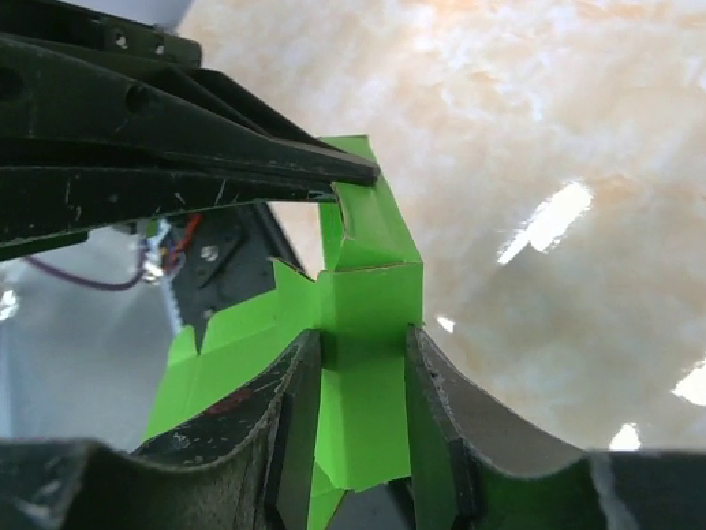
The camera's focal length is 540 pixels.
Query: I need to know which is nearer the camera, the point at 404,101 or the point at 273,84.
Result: The point at 404,101.
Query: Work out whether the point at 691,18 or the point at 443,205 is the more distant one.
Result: The point at 443,205.
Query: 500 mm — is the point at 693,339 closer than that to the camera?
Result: Yes.
